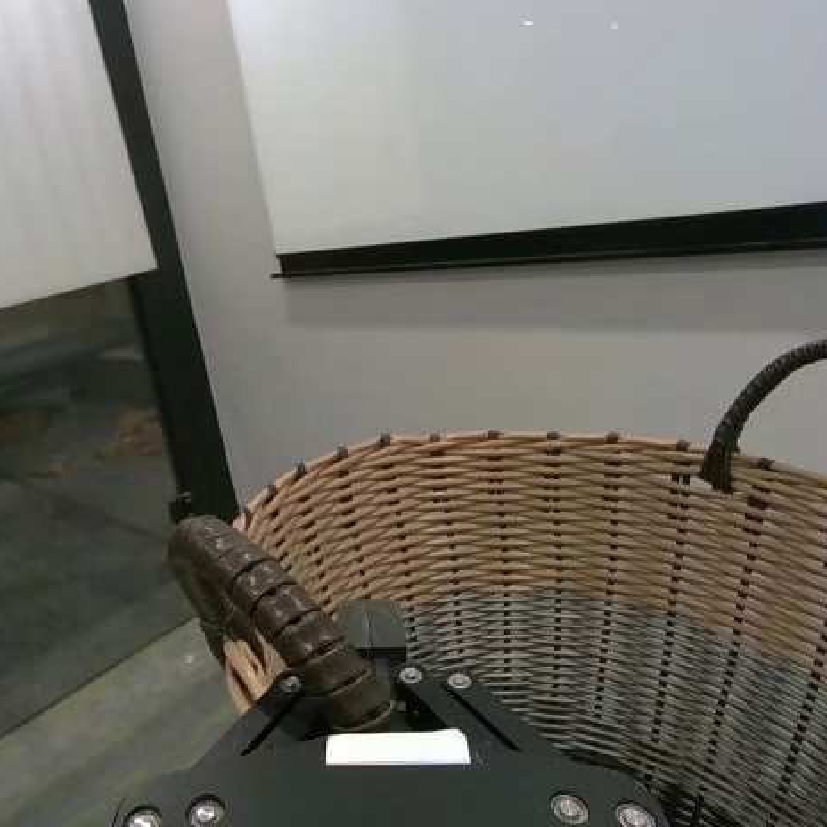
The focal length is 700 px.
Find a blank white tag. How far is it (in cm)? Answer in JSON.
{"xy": [382, 747], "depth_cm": 11.2}
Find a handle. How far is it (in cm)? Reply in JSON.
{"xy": [245, 596], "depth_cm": 13.6}
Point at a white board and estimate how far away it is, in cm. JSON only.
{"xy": [426, 104], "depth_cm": 132.0}
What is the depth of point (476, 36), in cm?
120.0
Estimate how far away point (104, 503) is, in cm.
186.7
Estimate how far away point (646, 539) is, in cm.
39.4
